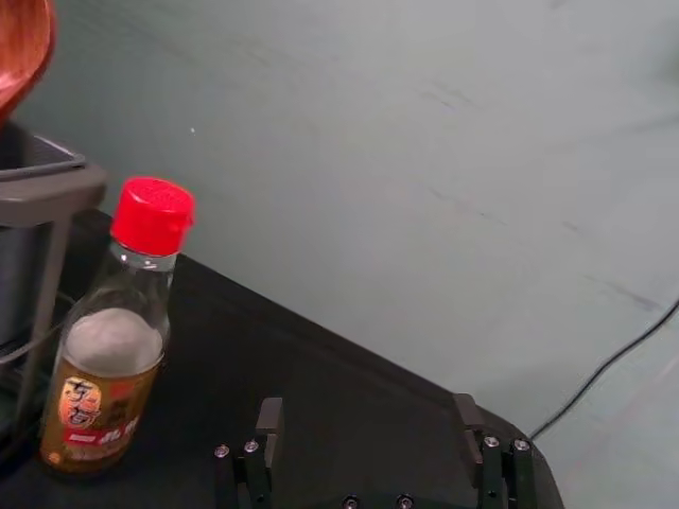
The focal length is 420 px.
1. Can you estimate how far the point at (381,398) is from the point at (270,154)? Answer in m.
0.451
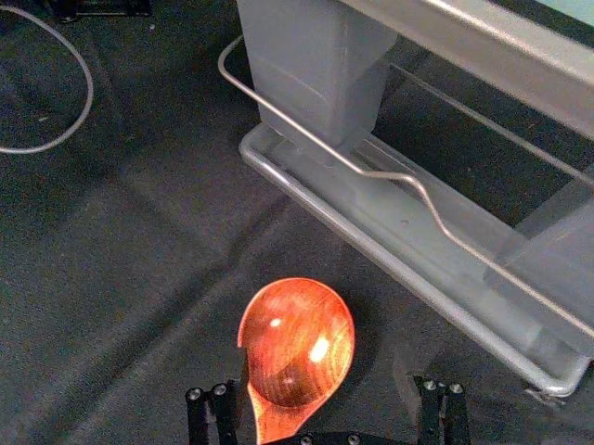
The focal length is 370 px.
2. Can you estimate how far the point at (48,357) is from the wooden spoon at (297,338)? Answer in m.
0.153
